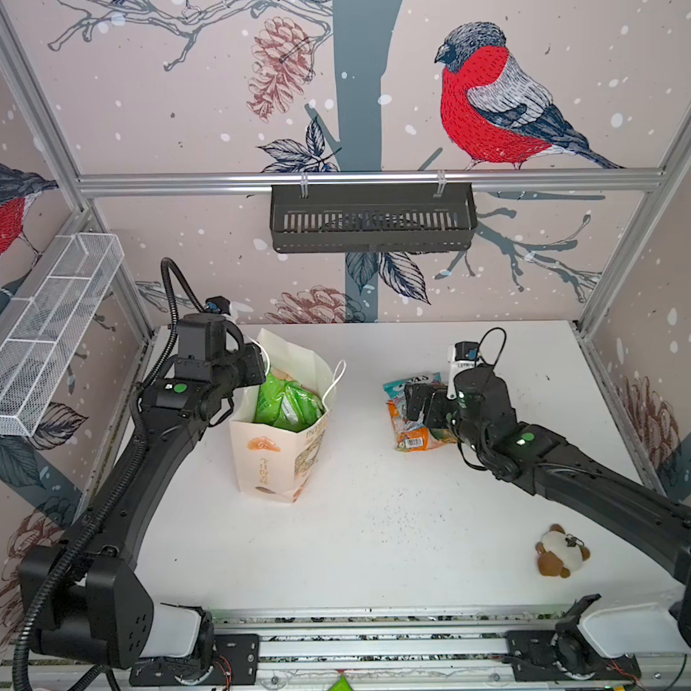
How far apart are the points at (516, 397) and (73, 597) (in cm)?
94.4
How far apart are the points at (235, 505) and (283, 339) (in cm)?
35.6
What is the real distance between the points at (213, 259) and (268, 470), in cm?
56.8
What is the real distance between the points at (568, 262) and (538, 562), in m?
0.70
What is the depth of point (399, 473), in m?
0.96
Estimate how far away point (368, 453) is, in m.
0.99
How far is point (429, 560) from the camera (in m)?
0.85
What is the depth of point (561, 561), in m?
0.82
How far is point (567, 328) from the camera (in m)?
1.23
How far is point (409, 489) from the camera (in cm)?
93.8
